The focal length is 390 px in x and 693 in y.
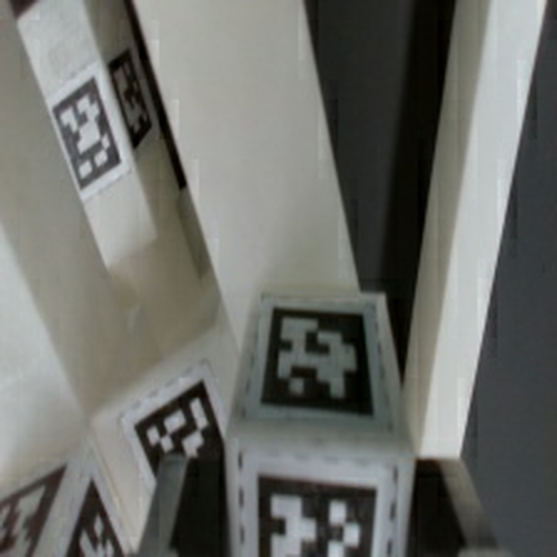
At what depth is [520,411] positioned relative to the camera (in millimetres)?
223

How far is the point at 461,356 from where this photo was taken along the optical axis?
0.178 metres

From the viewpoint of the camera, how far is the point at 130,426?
106 millimetres

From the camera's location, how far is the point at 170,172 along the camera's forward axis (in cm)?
18.2

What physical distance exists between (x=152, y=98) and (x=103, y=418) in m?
0.103

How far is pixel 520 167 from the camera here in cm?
18.8

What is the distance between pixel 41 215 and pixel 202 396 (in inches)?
2.07

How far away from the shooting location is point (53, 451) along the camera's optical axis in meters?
0.105

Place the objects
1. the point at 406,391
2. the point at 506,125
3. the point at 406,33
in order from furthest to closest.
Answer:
the point at 406,391 > the point at 406,33 > the point at 506,125

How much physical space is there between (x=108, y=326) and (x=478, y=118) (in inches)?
5.50

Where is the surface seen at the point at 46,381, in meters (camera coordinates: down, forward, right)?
(0.016, 0.102, -0.061)

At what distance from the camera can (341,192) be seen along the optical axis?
0.622ft

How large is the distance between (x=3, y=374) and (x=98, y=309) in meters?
0.026

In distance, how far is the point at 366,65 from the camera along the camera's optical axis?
0.176 m

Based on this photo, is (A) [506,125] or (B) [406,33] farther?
(B) [406,33]

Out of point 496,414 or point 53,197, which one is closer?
point 53,197

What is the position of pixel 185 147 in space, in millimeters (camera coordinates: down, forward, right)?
(-19, 107, -26)

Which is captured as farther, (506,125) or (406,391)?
(406,391)

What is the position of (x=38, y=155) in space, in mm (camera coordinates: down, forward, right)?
(-19, 113, -70)

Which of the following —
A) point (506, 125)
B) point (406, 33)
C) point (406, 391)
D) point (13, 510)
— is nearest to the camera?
point (13, 510)

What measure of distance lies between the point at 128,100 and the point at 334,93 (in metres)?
0.089

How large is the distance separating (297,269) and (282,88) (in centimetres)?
2.9

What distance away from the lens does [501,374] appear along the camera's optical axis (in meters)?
0.216
